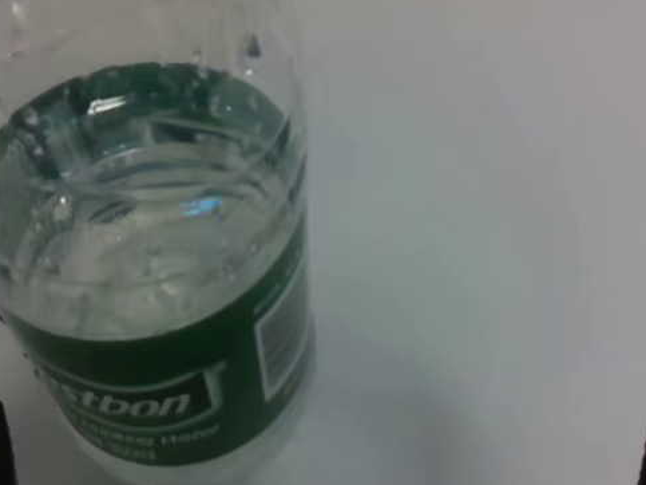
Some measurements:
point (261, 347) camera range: 14 centimeters
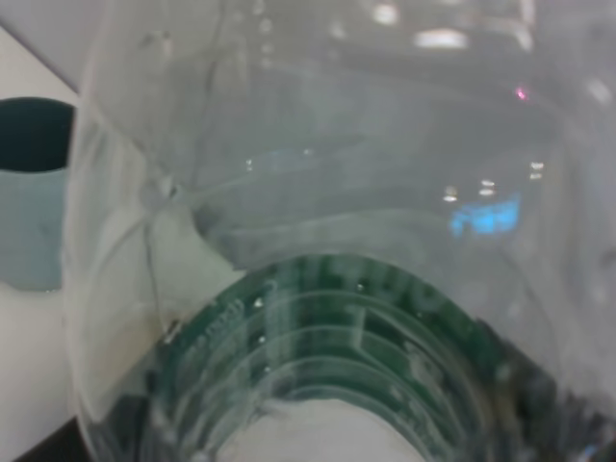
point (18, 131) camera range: 39 centimeters
